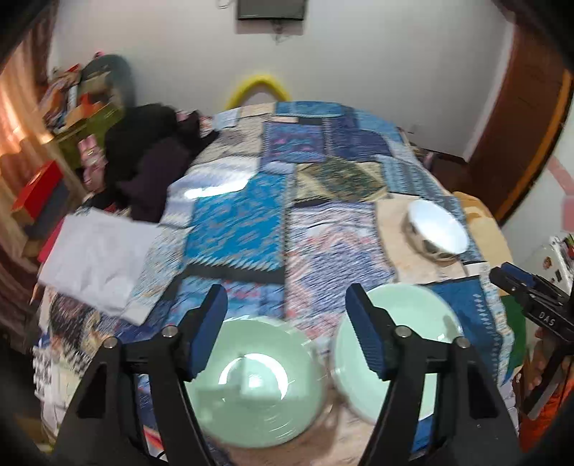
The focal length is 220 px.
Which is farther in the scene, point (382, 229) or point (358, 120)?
point (358, 120)

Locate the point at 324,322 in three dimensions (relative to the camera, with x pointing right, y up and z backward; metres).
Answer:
(0.048, -0.120, -0.271)

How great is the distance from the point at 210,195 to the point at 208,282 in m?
0.287

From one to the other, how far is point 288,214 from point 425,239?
25.3 centimetres

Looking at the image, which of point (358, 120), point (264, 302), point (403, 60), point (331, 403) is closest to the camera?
point (331, 403)

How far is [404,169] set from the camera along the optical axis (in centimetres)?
54.9

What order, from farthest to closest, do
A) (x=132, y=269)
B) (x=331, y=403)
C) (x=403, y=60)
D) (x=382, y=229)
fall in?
(x=403, y=60) → (x=132, y=269) → (x=382, y=229) → (x=331, y=403)

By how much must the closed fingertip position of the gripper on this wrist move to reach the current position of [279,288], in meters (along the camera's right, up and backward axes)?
(-0.011, -0.047, -0.180)

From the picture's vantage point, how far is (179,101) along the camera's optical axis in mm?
1194

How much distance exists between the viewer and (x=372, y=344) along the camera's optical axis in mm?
72

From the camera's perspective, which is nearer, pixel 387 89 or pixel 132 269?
pixel 132 269

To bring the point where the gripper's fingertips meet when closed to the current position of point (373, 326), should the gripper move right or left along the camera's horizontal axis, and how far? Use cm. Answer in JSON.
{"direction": "right", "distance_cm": 3.3}

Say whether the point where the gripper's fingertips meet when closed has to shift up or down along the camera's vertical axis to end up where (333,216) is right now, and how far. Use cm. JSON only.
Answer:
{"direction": "up", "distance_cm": 6.2}

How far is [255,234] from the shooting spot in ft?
1.247

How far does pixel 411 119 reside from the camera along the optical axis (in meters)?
1.444

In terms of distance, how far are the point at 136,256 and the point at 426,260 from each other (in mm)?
633

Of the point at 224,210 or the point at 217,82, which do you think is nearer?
the point at 224,210

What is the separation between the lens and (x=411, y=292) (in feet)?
0.876

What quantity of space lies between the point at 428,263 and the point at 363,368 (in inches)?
8.76

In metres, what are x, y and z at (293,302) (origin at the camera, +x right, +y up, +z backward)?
(0.009, -0.097, -0.294)

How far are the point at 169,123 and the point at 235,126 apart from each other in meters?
0.233

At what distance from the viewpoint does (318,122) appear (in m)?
0.693

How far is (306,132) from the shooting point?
67.1 centimetres

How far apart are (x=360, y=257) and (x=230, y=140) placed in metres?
0.540

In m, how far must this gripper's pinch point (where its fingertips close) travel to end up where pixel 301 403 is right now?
0.149

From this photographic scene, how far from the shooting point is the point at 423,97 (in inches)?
49.92

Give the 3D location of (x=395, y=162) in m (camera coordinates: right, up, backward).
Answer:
(0.309, 0.198, -0.557)
